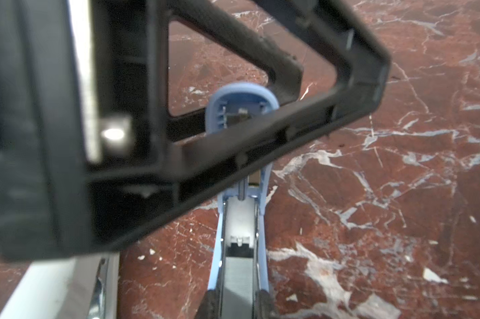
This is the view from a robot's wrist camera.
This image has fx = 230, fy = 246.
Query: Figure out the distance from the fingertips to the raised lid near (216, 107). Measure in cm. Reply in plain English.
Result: From the fingertips, the distance to the raised lid near (216, 107) comes to 7.3 cm.
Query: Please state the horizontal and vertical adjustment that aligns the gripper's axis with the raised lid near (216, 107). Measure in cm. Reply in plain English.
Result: To line the gripper up with the raised lid near (216, 107) in its own frame, it should move 0.5 cm left and 7.0 cm up.
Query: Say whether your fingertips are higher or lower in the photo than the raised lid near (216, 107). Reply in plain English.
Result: The fingertips are lower in the photo.
